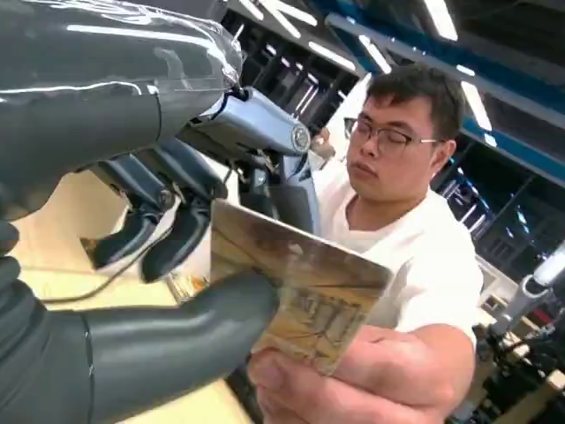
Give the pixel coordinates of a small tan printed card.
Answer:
(301, 296)

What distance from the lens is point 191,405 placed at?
0.406m

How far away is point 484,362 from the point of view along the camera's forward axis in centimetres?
167.1

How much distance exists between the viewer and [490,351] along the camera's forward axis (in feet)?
5.469

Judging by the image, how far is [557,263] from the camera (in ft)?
5.032

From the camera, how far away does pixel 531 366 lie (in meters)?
1.564

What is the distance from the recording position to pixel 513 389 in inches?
62.57

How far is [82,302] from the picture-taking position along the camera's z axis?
434mm

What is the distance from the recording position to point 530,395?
1.551 m
